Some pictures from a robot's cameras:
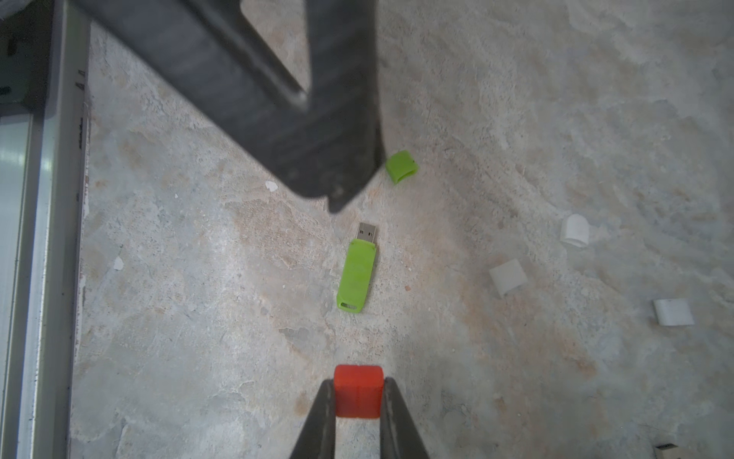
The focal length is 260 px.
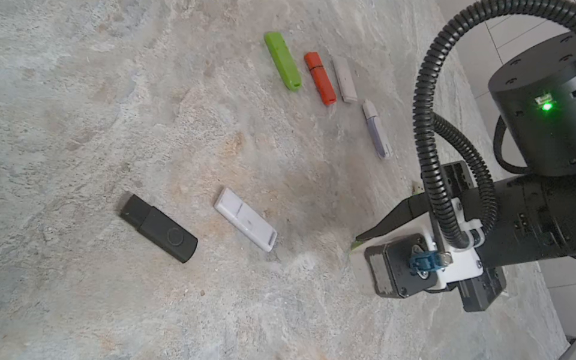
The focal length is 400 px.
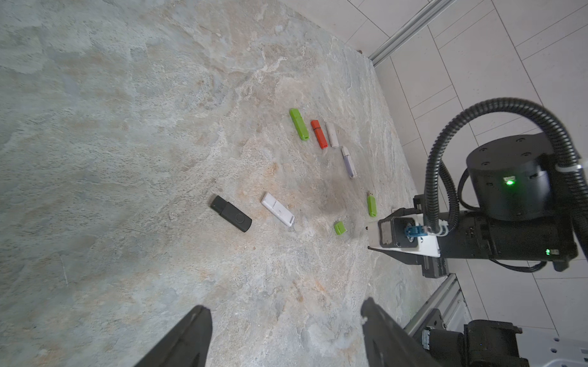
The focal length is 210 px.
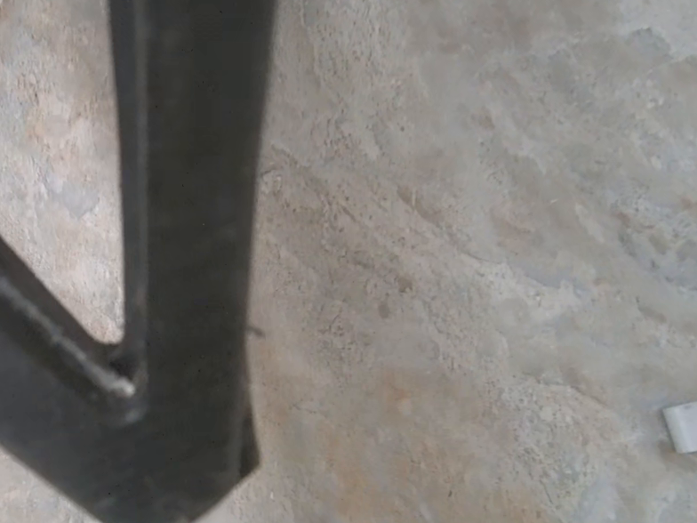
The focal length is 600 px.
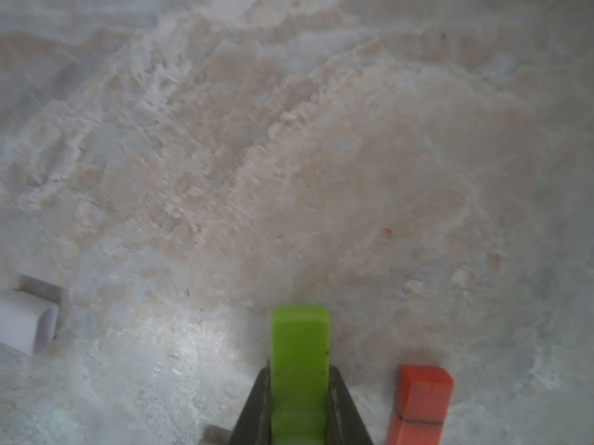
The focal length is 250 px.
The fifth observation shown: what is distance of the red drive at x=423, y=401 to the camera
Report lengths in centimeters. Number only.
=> 8.7
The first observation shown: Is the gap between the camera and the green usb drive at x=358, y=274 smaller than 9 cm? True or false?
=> False.
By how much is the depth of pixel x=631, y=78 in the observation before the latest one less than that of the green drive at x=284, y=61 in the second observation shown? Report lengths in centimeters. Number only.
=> 5.4
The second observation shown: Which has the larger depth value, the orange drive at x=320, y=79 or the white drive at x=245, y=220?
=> orange drive
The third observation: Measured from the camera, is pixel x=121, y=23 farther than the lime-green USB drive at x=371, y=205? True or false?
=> False.
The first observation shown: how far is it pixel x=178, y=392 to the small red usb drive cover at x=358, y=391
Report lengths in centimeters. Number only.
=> 13.8
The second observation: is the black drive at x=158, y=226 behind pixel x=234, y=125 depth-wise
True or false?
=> False.
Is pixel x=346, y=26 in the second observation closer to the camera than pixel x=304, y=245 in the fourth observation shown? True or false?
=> False.
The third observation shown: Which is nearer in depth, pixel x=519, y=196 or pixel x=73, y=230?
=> pixel x=73, y=230
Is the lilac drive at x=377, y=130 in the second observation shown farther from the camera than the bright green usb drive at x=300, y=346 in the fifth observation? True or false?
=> True.
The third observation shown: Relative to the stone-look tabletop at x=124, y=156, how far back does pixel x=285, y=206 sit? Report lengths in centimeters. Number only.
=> 11.1
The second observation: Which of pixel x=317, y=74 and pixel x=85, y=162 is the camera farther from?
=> pixel x=317, y=74
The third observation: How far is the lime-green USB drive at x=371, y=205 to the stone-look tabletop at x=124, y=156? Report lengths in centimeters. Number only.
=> 42.3
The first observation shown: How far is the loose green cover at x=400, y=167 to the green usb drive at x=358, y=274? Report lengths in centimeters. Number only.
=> 8.0
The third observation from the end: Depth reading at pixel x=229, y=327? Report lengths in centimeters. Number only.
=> 21.7
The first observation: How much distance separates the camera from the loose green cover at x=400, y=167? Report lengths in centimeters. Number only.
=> 18.9
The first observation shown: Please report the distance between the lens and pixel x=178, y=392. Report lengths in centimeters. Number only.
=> 15.7
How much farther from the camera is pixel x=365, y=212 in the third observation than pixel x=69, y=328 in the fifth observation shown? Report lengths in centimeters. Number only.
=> 35.5
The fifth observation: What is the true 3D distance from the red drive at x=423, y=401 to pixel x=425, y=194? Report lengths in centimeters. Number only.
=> 6.9
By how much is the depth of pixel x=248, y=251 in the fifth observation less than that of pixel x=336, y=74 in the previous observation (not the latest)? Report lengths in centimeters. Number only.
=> 18.5
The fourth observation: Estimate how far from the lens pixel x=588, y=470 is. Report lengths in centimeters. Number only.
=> 25.7
